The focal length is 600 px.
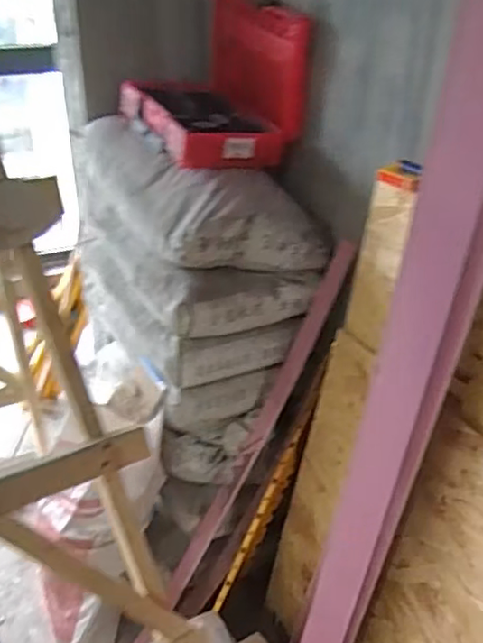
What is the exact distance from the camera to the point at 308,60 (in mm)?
1354

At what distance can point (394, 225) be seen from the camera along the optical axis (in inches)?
45.20

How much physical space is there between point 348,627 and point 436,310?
670 millimetres

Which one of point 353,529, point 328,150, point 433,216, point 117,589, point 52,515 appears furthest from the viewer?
point 52,515

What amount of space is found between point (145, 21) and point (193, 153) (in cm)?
50.8

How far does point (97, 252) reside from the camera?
162.6cm

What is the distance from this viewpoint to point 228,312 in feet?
4.25

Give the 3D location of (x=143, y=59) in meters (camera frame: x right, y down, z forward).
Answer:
(-0.260, -0.690, 1.672)

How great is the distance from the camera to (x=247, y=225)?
1.29 m

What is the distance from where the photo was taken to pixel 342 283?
1345mm

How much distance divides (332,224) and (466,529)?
0.71 m

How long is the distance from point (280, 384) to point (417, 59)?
70.7 cm

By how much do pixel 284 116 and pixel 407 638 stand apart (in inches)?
45.03

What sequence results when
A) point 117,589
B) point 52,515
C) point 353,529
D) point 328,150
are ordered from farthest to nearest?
point 52,515 > point 328,150 > point 353,529 > point 117,589

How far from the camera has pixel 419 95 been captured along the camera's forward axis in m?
1.12

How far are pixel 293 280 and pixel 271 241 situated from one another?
0.10 metres

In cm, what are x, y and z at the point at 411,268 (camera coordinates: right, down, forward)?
(26.8, -8.2, 97.7)

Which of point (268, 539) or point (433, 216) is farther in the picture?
point (268, 539)

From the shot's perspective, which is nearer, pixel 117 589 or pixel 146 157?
pixel 117 589

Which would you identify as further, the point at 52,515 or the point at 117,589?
the point at 52,515

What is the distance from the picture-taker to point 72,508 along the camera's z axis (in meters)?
1.48

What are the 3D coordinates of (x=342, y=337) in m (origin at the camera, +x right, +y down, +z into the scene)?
(0.214, 0.037, 1.293)

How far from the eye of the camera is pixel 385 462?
1.07 meters
